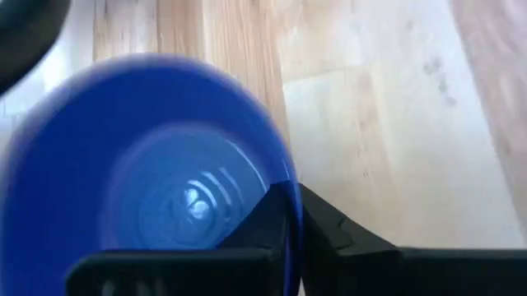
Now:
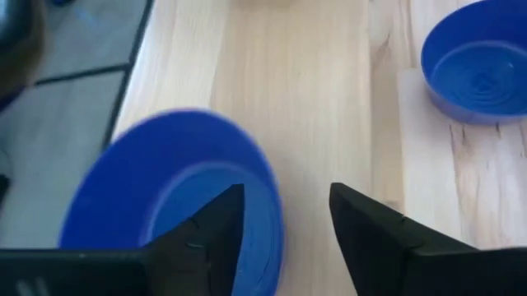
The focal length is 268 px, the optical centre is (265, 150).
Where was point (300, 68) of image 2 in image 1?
out of view
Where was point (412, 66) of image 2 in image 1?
out of view
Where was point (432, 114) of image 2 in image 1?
out of view
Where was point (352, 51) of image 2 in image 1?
out of view
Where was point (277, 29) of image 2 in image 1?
out of view
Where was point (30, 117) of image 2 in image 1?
out of view
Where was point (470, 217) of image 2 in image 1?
hidden
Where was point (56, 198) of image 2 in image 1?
out of view
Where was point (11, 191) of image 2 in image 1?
out of view
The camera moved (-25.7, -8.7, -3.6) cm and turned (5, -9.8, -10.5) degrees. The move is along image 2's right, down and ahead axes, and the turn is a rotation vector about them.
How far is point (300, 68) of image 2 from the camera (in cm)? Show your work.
Match in image 1: out of view, so can't triangulate
Depth by eye ~ 17.3 cm
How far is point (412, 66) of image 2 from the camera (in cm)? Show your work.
Match in image 1: out of view, so can't triangulate
Depth by eye ~ 29.8 cm
